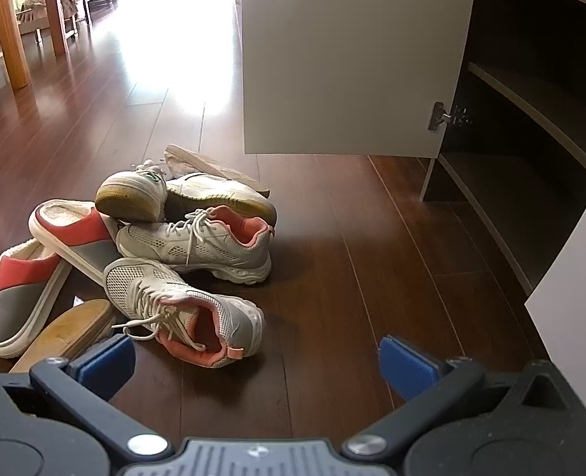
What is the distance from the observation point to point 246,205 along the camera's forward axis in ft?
1.978

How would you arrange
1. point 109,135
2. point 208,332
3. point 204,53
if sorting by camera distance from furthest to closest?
point 204,53
point 109,135
point 208,332

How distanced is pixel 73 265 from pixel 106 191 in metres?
0.159

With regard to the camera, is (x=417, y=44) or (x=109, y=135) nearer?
(x=417, y=44)

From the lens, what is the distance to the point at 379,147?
708 millimetres

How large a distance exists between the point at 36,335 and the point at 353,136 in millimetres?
650

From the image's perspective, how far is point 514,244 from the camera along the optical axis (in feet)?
1.731

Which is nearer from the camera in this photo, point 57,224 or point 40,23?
point 57,224

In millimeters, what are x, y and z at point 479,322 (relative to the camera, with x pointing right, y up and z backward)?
(325, -142, -588)

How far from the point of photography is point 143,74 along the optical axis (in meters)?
1.375

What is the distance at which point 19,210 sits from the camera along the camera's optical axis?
71.2 cm

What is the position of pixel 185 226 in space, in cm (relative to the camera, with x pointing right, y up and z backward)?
(-16.2, 1.7, -55.6)

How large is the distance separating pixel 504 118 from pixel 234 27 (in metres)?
1.953

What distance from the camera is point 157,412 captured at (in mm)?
435

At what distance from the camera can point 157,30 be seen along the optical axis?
2.060 m

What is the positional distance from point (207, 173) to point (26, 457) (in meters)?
0.732

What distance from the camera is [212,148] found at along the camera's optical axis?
0.930 meters

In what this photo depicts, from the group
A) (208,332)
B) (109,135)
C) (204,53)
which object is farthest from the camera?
(204,53)

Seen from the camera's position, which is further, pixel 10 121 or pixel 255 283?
pixel 10 121

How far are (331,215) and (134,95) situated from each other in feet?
2.972

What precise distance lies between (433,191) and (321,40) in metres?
0.429

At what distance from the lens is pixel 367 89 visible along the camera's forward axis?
625 millimetres

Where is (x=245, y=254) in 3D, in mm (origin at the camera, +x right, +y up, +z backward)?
(-70, -24, -561)
